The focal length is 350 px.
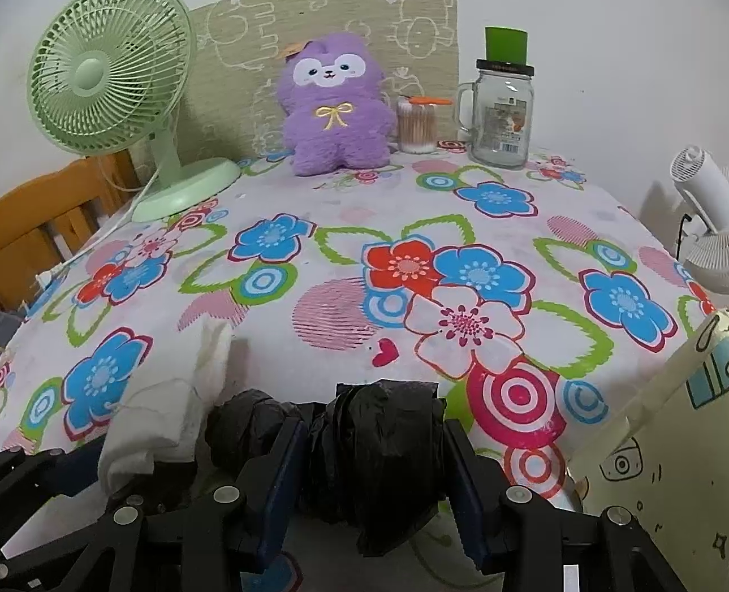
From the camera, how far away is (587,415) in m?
0.138

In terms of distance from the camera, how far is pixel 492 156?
0.394 metres

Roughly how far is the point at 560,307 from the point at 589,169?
508 millimetres

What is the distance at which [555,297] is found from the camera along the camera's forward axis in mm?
205

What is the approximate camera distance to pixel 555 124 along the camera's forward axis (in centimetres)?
48.0

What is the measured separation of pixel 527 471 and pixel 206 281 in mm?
247

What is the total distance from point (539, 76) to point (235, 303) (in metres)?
0.557

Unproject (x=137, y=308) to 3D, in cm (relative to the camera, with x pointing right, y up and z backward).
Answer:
(-18.4, -0.4, -23.9)

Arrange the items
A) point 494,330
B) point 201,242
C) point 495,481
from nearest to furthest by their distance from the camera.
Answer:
point 495,481
point 494,330
point 201,242

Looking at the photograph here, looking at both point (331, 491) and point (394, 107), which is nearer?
point (331, 491)

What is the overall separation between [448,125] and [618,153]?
35.4 centimetres

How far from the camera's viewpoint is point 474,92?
368 mm

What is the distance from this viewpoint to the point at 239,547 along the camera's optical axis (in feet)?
0.183

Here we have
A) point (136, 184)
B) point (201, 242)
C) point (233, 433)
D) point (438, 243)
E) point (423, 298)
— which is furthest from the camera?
point (136, 184)

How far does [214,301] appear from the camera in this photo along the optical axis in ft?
0.756

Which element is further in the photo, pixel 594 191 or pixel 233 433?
pixel 594 191

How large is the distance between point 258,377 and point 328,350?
40 millimetres

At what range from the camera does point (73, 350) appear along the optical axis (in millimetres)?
207

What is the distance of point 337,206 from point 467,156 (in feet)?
0.738

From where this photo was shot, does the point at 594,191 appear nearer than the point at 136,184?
Yes

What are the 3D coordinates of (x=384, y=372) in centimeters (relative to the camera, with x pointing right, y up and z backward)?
(1.0, -3.8, -17.2)

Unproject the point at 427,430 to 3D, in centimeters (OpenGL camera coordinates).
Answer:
(1.7, -3.6, -8.7)

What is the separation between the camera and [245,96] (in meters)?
0.458
